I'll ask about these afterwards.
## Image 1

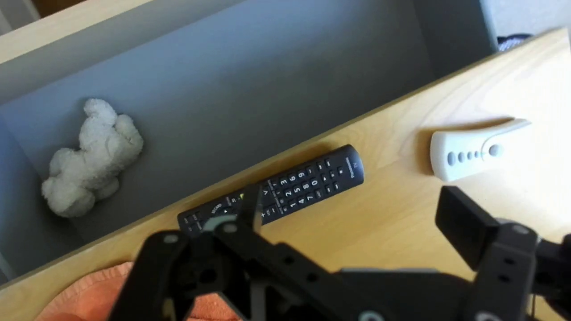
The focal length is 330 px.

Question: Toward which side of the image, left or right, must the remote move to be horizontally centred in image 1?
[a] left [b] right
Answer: [a]

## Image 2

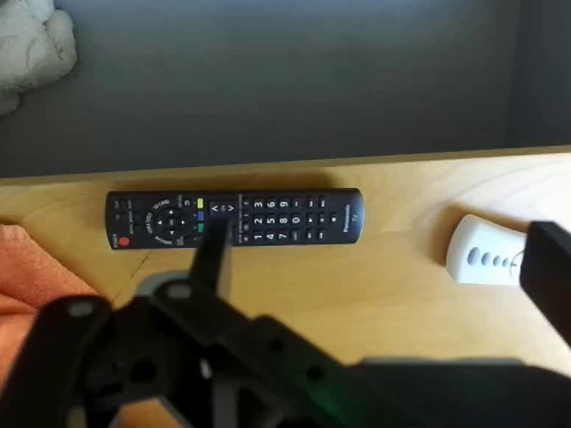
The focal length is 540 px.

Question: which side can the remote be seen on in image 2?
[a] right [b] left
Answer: [b]

